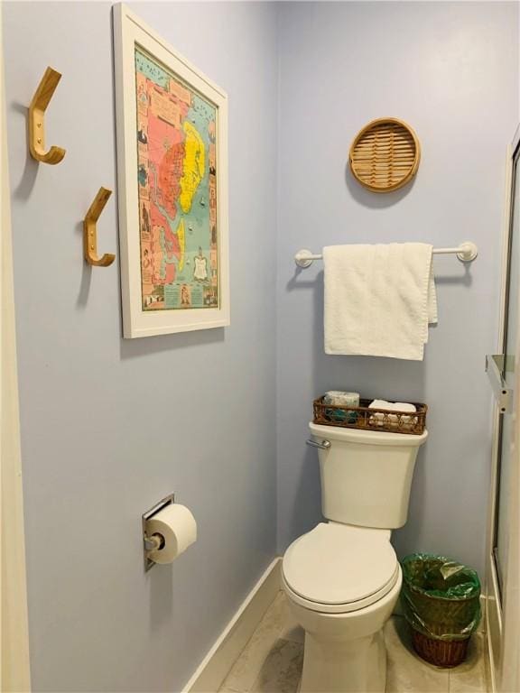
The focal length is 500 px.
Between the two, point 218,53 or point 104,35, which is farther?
point 218,53

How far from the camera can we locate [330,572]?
4.99ft

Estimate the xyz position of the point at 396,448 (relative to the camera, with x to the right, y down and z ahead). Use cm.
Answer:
(50, 37, 182)

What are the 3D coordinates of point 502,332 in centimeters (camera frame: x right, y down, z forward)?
(89, -5, 184)

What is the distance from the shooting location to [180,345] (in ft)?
4.61

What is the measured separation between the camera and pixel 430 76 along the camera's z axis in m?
1.85

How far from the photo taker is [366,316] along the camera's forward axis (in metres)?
1.87

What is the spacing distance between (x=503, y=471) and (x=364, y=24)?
1.75m

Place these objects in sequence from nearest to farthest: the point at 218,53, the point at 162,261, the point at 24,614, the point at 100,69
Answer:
the point at 24,614 → the point at 100,69 → the point at 162,261 → the point at 218,53

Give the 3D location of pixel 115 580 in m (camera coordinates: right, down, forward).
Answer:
(-0.34, 0.54, 1.16)

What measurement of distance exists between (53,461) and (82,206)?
51cm

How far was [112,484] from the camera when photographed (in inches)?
45.1

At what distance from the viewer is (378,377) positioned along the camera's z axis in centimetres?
203

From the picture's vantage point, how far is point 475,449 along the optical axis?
1.92 metres

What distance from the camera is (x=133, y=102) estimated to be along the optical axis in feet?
3.71

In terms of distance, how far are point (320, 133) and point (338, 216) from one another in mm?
345

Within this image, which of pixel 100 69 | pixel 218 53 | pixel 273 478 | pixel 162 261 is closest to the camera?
pixel 100 69

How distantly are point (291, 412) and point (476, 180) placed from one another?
46.2 inches

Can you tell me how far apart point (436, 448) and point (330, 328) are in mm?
633

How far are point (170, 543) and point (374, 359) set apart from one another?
3.68ft

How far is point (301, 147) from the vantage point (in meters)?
2.07

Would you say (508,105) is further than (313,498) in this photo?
No

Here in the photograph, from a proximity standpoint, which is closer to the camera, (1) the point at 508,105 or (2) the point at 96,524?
(2) the point at 96,524
